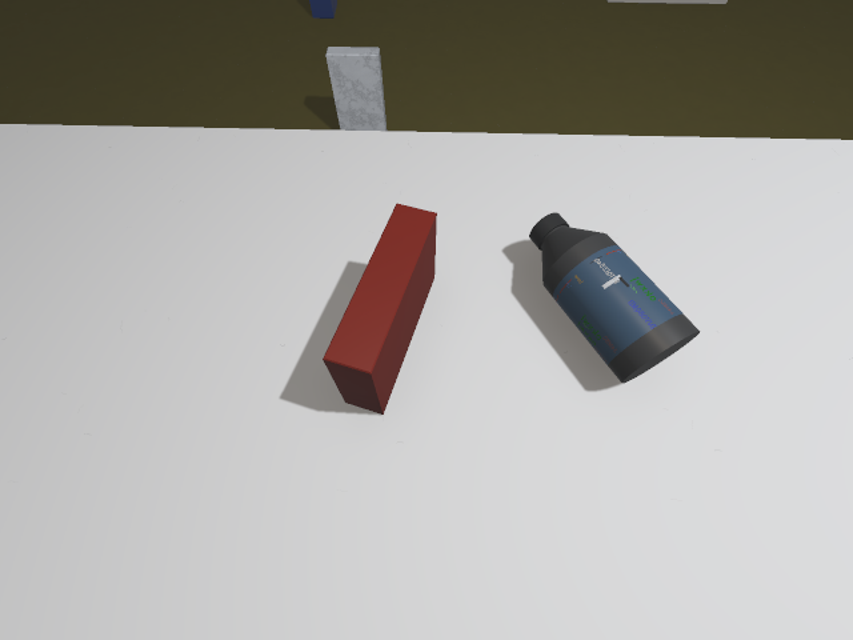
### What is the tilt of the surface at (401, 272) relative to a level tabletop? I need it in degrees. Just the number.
1

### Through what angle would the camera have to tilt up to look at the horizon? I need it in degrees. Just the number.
61

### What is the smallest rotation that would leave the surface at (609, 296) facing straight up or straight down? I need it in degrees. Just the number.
33

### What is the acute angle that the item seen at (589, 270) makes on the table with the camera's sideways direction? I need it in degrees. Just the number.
61

